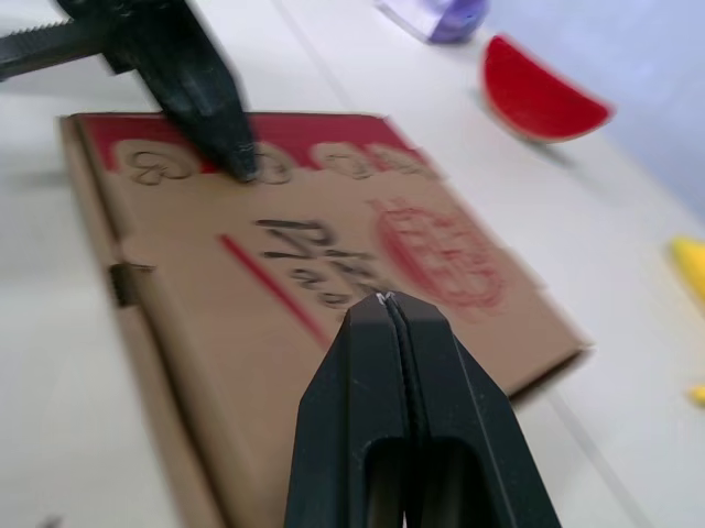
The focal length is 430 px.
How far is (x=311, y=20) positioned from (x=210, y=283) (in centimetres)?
41.3

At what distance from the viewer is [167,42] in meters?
0.170

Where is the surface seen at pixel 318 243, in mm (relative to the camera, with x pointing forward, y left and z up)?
(179, 15, 8)

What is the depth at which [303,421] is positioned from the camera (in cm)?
6.2

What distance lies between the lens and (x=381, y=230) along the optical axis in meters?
0.203

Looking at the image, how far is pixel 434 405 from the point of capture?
61 mm

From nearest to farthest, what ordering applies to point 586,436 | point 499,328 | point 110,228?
point 110,228, point 499,328, point 586,436

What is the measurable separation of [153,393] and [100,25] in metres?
0.146

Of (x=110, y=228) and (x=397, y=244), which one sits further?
(x=397, y=244)

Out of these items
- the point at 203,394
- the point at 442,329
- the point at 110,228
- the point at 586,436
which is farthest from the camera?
the point at 586,436

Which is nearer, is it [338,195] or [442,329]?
[442,329]

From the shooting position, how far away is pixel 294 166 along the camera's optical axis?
8.16 inches

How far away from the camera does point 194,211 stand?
164mm

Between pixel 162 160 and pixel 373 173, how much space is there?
0.106 metres

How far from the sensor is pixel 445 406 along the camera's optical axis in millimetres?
62

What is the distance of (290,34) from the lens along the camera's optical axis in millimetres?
415

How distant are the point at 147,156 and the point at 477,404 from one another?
16.3 cm

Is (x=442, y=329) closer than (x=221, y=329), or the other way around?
(x=442, y=329)

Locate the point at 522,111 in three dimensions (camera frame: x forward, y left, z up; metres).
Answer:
(0.450, -0.175, 0.159)

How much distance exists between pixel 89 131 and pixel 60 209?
5.0 centimetres

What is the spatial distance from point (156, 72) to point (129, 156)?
35 mm

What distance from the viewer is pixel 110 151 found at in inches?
6.61

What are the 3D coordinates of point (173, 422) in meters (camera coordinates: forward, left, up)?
(0.118, 0.050, -0.044)
